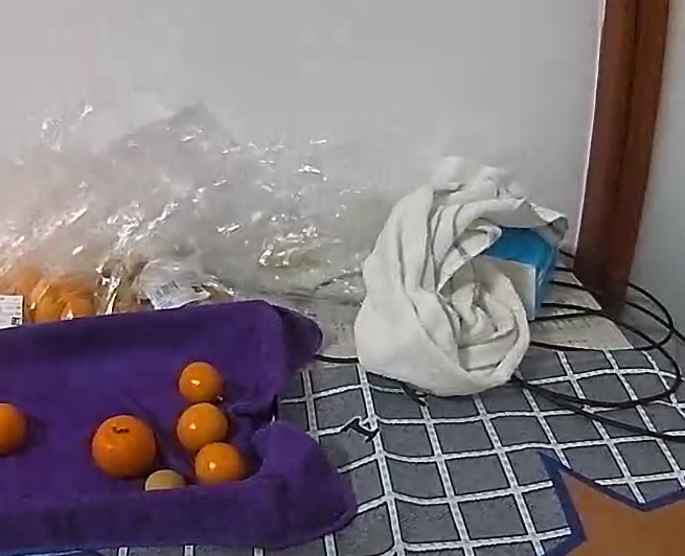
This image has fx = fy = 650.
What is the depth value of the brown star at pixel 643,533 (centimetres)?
Maybe 34.6 cm.
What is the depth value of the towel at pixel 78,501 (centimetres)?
Maybe 34.5 cm.
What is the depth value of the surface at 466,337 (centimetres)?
Maybe 46.6 cm.
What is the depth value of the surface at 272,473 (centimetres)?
Maybe 36.0 cm.
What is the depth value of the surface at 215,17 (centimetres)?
Maybe 58.3 cm.
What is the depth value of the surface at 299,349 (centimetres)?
Maybe 52.1 cm.
